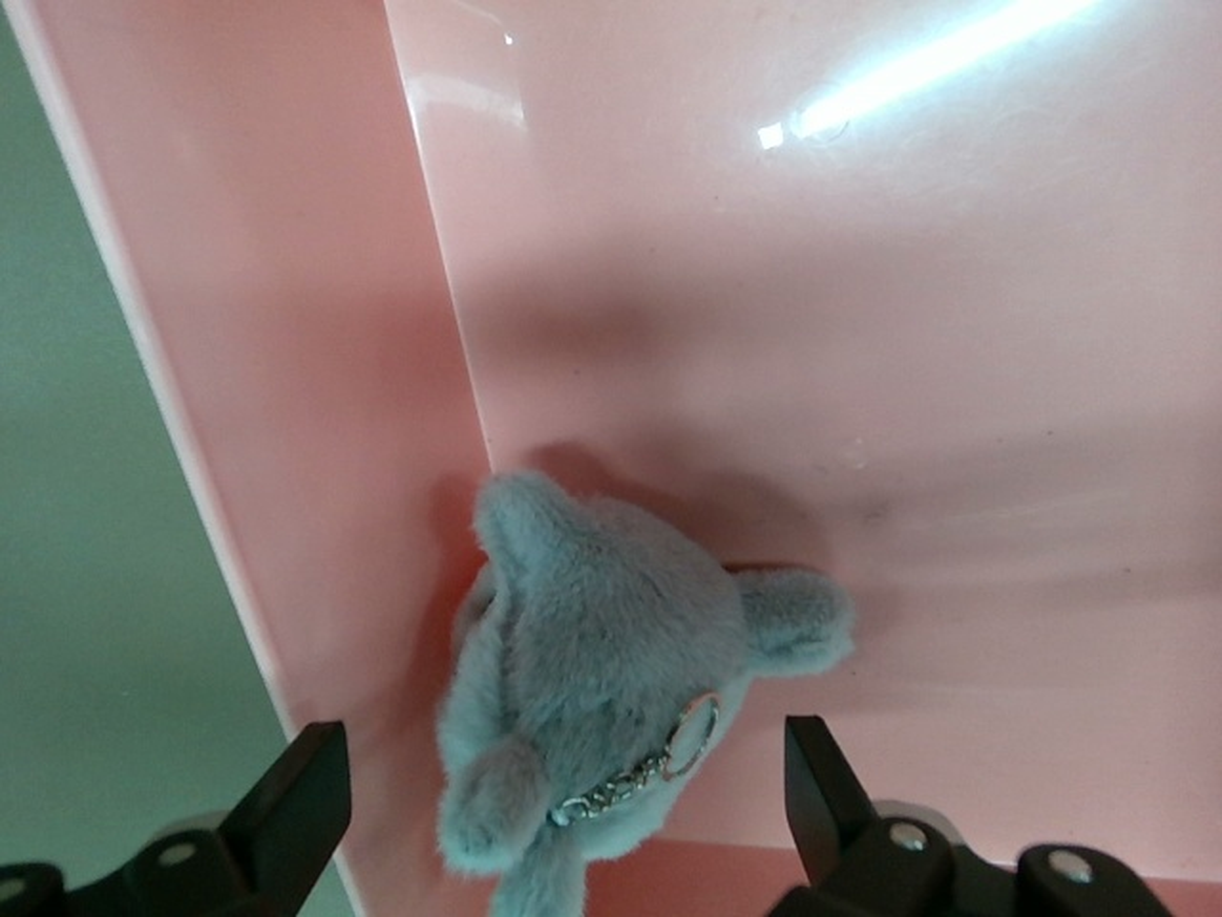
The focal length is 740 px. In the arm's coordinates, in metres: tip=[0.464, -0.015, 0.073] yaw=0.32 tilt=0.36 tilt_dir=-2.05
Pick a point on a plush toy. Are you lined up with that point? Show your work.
Plush toy: pixel (608, 640)
Going straight down, the gripper lands at: (569, 724)
Error right in the image: about 0.005 m
Error up in the image: about 0.013 m
Image right, in the arm's axes = (cos(yaw), sin(yaw)) = (cos(0.32), sin(0.32)) = (0.949, 0.315)
Image up, in the arm's axes = (-sin(yaw), cos(yaw)) = (-0.315, 0.949)
Move = error right * image right + error up * image up = 0.005 * (0.949, 0.315) + 0.013 * (-0.315, 0.949) = (0.001, 0.014) m
New position = tip + move = (0.464, -0.015) + (0.001, 0.014) = (0.465, -0.001) m
Length of the move = sqrt(0.001^2 + 0.014^2) = 0.014 m
Lined up (within 0.02 m)? 0.014 < 0.02, so yes
